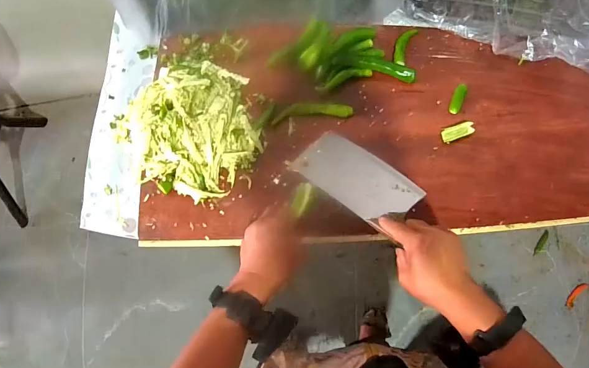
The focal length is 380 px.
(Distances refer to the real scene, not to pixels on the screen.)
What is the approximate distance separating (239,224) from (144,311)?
810 millimetres

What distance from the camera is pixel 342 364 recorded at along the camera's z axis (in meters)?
0.39

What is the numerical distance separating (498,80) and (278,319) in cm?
60.1

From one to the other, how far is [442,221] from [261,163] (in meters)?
0.29

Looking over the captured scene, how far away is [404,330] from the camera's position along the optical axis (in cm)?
112.3

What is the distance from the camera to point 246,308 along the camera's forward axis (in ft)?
1.34

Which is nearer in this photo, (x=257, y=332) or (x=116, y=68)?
(x=257, y=332)

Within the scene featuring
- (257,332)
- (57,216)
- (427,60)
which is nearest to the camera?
(257,332)

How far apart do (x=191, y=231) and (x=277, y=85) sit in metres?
0.27

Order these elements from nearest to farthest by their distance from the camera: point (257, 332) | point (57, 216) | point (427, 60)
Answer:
point (257, 332) → point (427, 60) → point (57, 216)

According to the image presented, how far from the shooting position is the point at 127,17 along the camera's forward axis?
0.58 meters

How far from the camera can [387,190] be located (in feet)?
1.65

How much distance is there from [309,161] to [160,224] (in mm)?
248

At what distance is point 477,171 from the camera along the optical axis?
58.9 centimetres

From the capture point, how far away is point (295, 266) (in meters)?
1.19

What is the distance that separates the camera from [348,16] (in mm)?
638

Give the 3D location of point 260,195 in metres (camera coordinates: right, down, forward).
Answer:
(-0.051, 0.018, 0.573)

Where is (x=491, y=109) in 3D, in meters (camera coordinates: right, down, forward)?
(0.364, -0.142, 0.632)

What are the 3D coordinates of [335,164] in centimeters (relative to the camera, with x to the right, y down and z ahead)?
(5.8, -2.9, 54.5)

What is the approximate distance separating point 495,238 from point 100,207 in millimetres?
1281

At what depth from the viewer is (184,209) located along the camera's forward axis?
0.57 meters

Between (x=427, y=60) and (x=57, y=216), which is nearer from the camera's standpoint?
(x=427, y=60)
